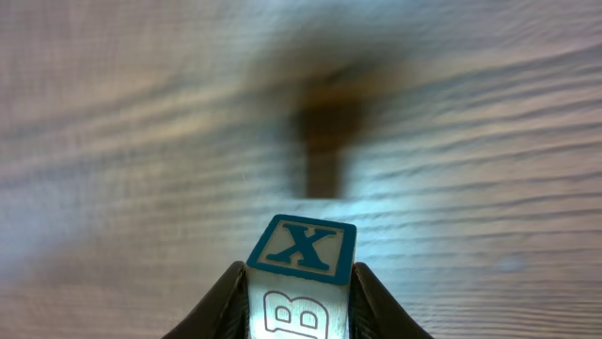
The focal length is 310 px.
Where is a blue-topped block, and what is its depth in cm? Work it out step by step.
Pixel: (304, 249)
Endpoints: (260, 238), (353, 256)
Size in pixels = √((353 − 260)² + (256 − 238)²) = 95 px
True size ≈ 2.8 cm
Distance = focal length × true size ÷ size in pixels = 310 × 2.8 ÷ 95 = 9.1 cm
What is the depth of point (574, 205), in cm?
12.4
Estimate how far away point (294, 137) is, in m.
0.130
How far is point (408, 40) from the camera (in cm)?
11.0
